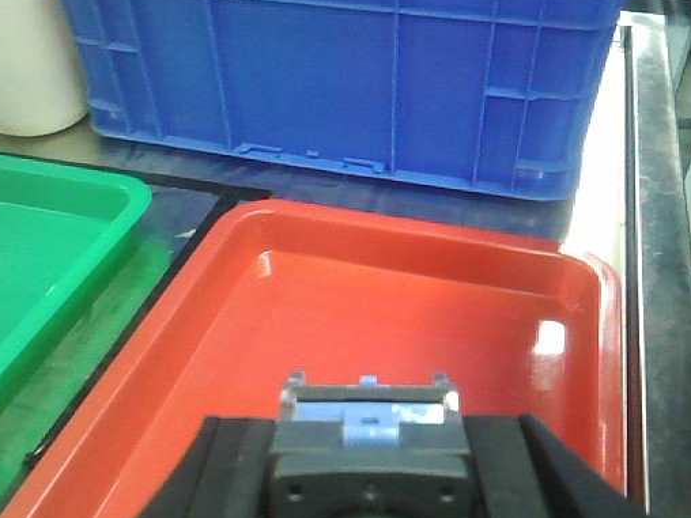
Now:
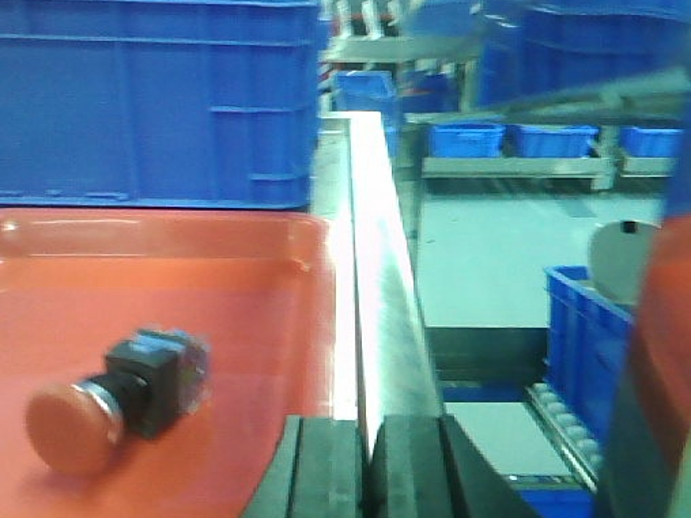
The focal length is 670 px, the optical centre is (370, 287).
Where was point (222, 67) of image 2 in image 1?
[508, 47]
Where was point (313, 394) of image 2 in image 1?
out of view
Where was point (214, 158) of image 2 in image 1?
[480, 141]
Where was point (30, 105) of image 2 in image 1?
[298, 70]
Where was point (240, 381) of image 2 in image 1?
hidden
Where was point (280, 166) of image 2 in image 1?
[555, 156]
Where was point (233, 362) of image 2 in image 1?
hidden
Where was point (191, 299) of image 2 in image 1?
[451, 352]
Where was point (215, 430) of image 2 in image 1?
out of view
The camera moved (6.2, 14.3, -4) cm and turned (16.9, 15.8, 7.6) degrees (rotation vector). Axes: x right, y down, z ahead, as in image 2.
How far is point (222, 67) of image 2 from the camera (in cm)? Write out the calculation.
Match in image 1: (508, 47)
Lens distortion: small
Without the rotation = (508, 47) rotated by (-16.9, -15.8, -7.6) degrees = (300, 253)
Parallax in y = 253 - 67 = 186 px
Pixels from centre = 253 - 287 = -34 px
Depth = (focal length * move down - pixels from centre * move ahead) / parallax = (670 * 14.3 - (-34) * (-4)) / 186 = (9581 - 136) / 186 = 9445 / 186 = 50.8 cm
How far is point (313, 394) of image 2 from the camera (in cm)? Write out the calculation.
Match in image 1: out of view, so can't triangulate
Depth ≈ 27.9 cm
